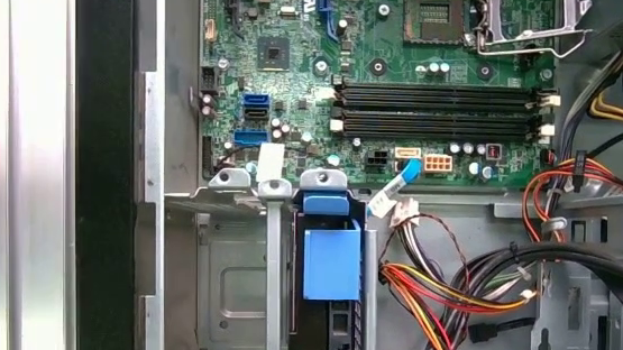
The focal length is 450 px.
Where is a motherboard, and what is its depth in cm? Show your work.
Pixel: (350, 67)
Edge pixels: (201, 75), (552, 77)
Apparent size = √((552 − 201)² + (77 − 75)²) = 351 px
Actual size ≈ 24.2 cm
Distance = focal length × actual size ÷ apparent size = 450 × 24.2 ÷ 351 = 31.0 cm
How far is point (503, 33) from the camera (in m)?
0.306
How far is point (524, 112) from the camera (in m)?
0.307
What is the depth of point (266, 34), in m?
0.300
